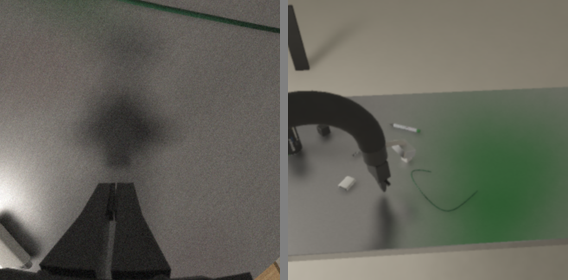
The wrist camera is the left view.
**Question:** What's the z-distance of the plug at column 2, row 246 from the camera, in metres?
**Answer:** 0.151

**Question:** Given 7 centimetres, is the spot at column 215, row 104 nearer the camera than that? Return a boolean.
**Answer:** False

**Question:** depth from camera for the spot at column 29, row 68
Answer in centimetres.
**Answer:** 11.8

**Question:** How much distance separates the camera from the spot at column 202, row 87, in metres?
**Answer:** 0.127

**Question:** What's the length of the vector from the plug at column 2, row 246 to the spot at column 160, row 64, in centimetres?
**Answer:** 17.0

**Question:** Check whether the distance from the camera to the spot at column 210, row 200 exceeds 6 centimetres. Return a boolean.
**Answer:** True

